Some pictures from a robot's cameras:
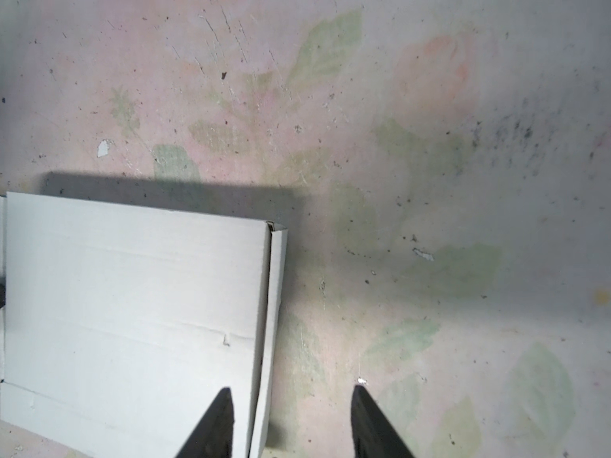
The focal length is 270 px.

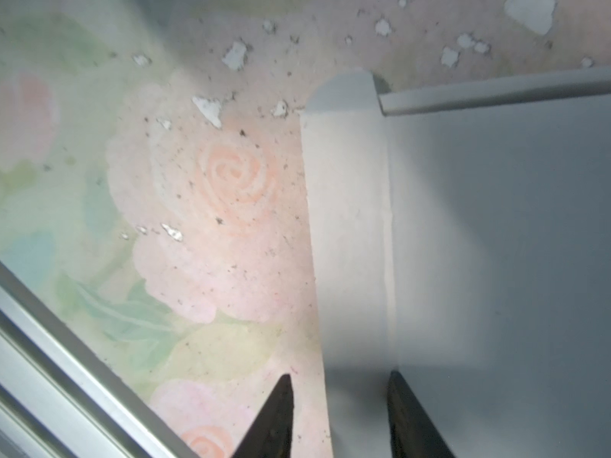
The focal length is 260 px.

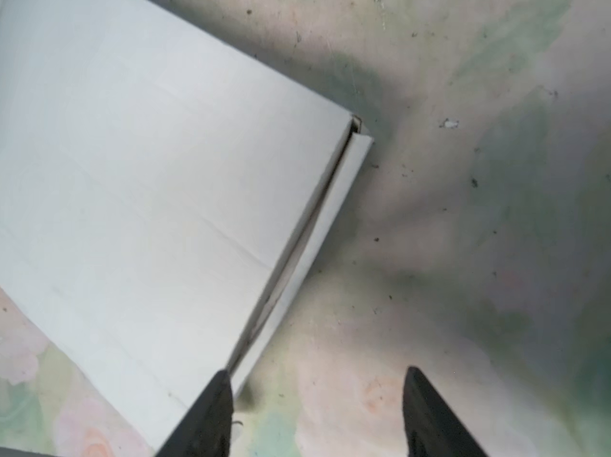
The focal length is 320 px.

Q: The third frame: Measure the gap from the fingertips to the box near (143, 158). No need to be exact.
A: It measures 0.11 metres.
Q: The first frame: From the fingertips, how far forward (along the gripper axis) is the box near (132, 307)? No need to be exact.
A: About 0.07 metres along the axis.
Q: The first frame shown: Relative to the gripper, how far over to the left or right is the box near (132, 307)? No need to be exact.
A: Close to 0.09 metres left.
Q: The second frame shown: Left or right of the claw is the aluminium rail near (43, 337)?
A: Hmm, left.
